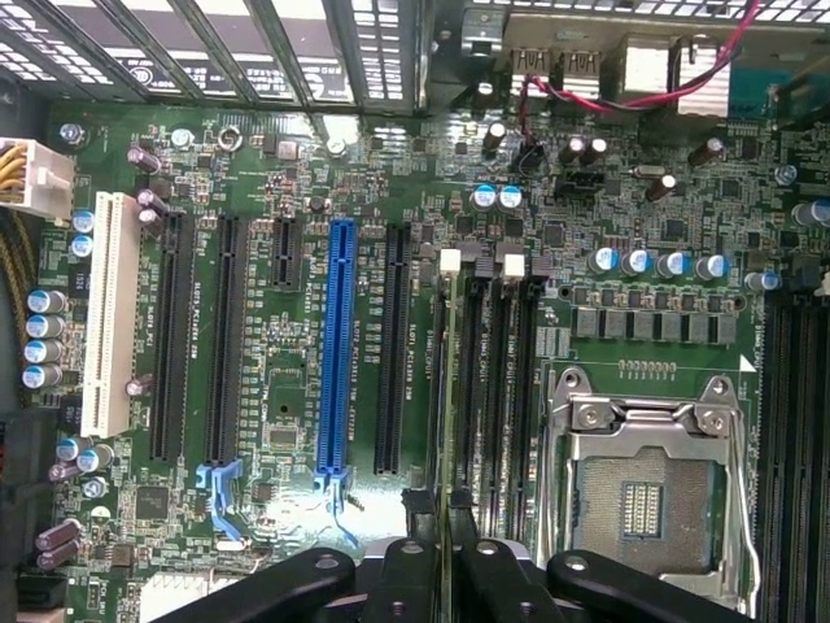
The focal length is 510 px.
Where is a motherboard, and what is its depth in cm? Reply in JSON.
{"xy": [285, 170], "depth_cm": 19.1}
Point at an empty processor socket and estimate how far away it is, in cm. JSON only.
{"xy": [649, 487], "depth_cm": 18.7}
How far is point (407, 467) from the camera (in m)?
0.19
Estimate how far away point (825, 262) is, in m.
0.19
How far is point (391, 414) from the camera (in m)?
0.19
